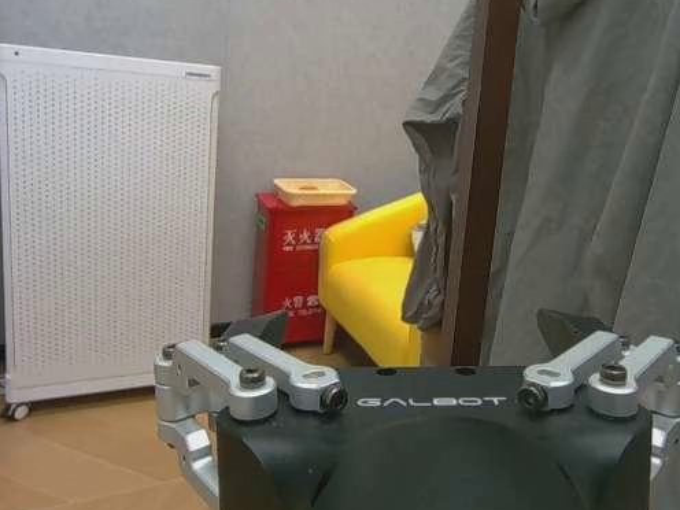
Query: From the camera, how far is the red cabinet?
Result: 2.08 m
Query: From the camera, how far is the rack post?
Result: 0.71 m
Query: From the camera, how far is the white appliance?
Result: 1.58 m
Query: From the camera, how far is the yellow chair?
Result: 1.77 m
